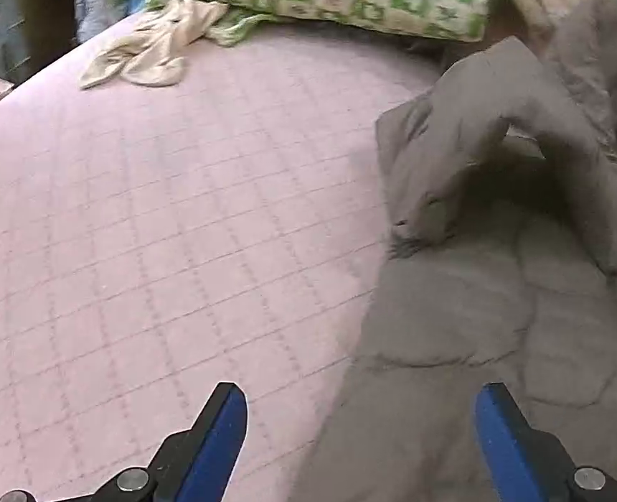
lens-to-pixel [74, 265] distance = 28.1 cm
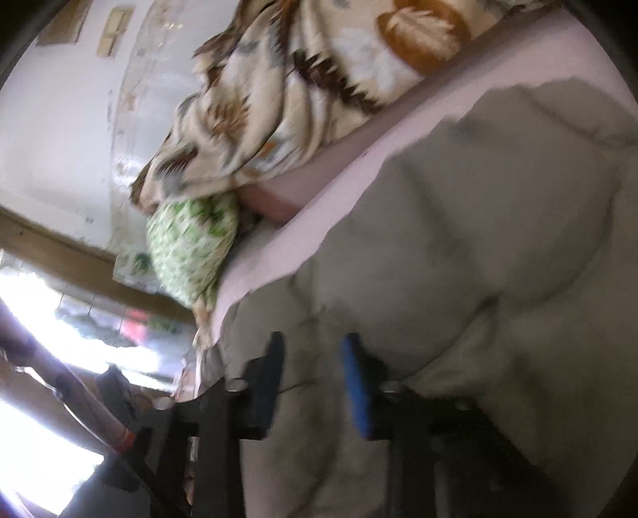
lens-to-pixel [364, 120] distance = 28.5 cm
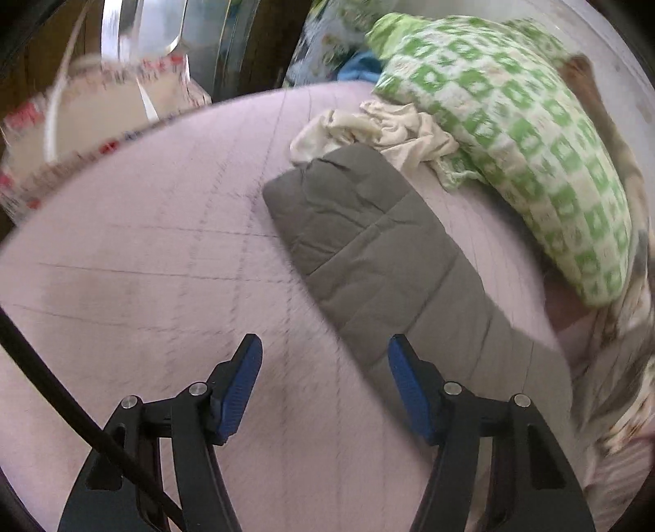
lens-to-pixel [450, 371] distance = 17.3 cm
